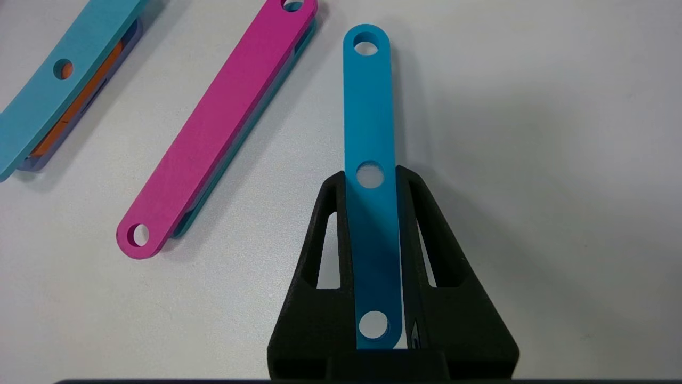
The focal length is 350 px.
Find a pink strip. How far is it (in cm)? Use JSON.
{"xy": [254, 63], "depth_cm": 13.9}
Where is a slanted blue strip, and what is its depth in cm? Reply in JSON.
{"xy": [368, 86], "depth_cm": 12.9}
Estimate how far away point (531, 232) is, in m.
0.134
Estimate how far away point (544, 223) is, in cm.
13.4
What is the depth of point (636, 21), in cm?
13.8
